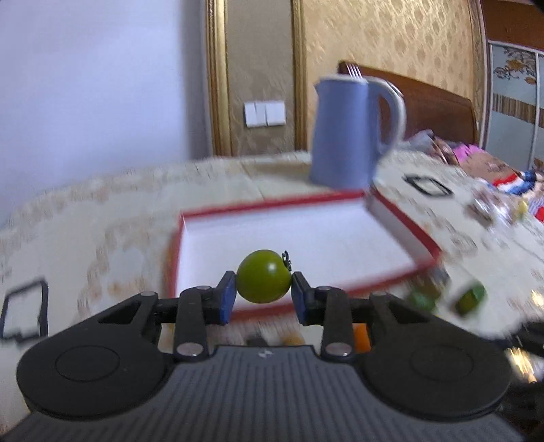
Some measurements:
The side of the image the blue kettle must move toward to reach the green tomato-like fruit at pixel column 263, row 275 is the left.
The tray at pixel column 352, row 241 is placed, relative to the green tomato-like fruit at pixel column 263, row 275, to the right in this shot.
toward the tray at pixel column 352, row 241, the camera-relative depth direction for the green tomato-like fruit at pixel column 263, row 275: farther
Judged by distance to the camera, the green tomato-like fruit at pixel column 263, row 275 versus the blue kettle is closer.
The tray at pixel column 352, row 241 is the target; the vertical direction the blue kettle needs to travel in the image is down.
